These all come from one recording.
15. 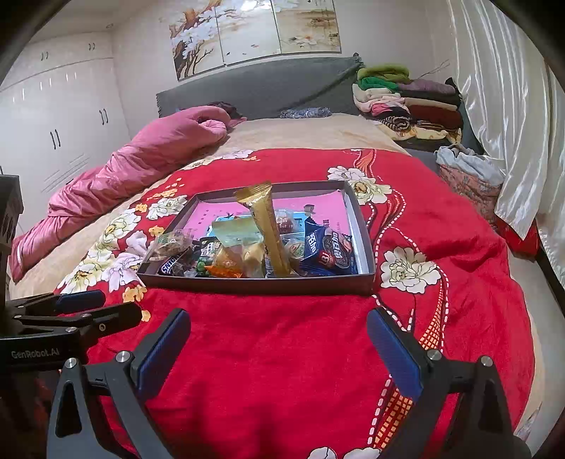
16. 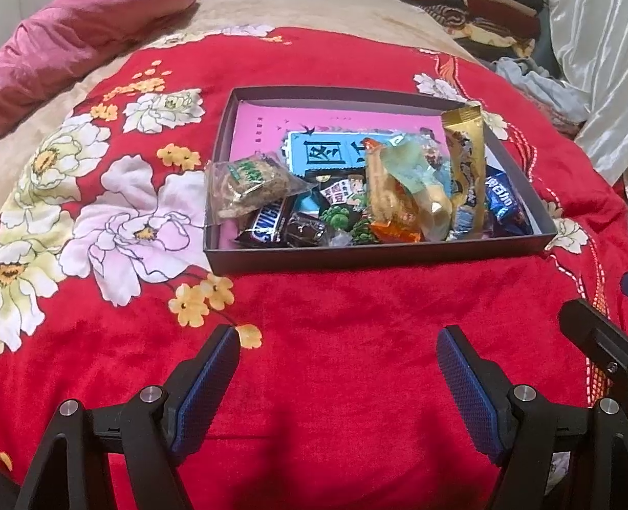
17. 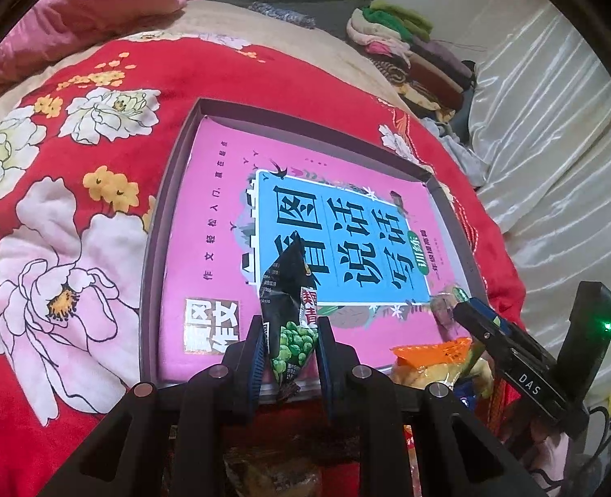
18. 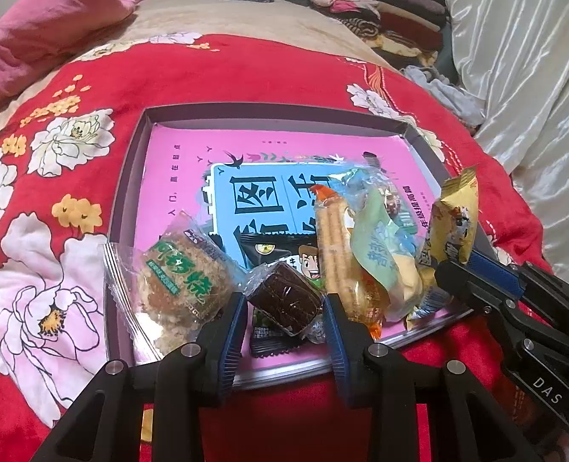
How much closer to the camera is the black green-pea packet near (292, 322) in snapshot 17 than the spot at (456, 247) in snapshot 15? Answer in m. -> 0.131
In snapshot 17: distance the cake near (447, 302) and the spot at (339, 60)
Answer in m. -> 0.841
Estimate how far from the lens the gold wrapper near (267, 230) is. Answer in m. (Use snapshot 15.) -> 0.214
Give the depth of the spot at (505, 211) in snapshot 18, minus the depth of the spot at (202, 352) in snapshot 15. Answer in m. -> 0.076
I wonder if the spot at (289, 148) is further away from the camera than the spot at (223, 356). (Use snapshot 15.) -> yes
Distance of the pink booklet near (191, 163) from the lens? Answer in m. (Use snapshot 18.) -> 0.206
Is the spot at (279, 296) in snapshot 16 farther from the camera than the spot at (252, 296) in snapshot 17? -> yes
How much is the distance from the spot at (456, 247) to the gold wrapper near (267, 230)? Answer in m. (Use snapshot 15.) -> 0.265
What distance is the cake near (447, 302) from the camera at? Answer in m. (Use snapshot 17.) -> 0.198
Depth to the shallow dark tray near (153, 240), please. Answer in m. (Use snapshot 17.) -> 0.112
